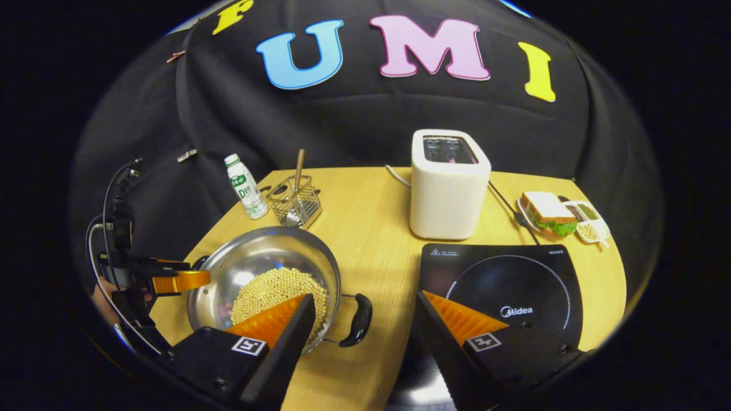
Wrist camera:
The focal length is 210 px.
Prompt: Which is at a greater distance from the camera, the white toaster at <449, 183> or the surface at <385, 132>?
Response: Looks like the surface at <385, 132>.

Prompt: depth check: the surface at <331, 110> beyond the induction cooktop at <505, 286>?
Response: yes

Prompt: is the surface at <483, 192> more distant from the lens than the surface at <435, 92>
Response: no

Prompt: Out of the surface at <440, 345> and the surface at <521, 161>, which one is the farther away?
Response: The surface at <521, 161>.

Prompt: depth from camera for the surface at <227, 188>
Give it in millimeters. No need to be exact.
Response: I'd say 728 mm.

